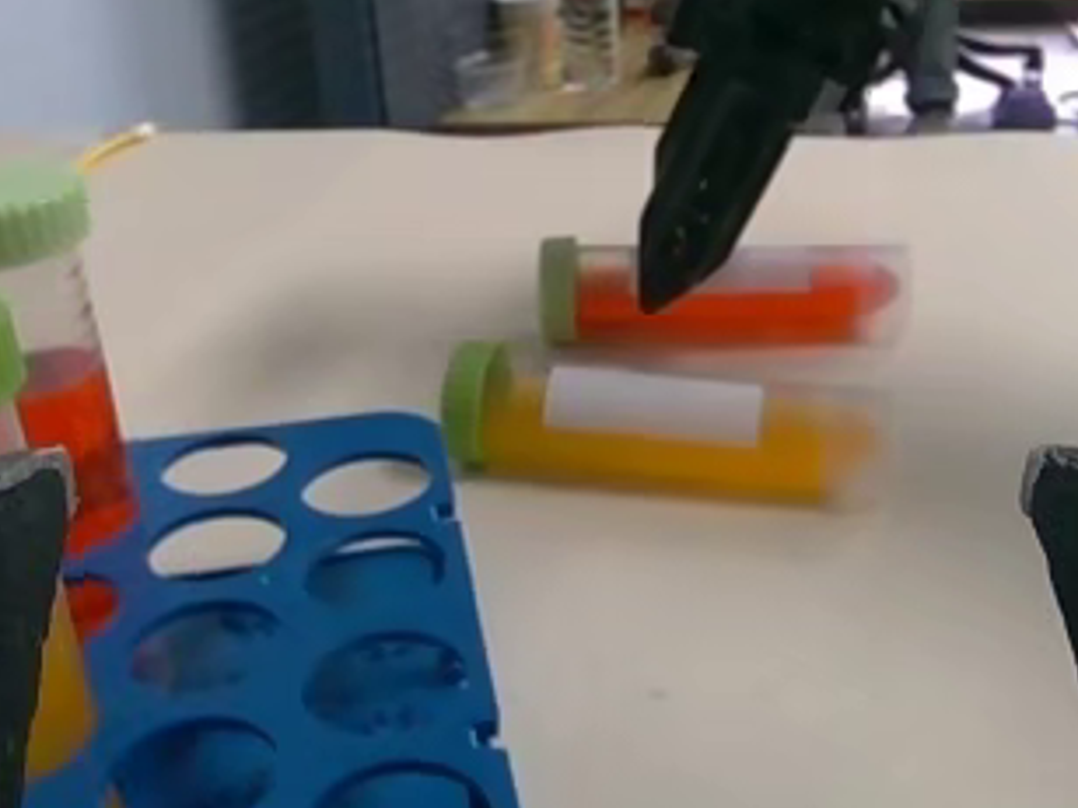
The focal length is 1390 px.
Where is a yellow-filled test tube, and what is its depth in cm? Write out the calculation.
Pixel: (533, 414)
Edge pixels: (441, 400), (874, 463)
Apparent size = sqrt((874 - 441)^2 + (463 - 400)^2) = 438 px
Actual size: about 11.3 cm
Distance = focal length * actual size / apparent size = 1390 * 11.3 / 438 = 35.9 cm
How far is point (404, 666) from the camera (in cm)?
23.9
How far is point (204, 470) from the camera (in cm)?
32.0
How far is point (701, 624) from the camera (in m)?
0.307
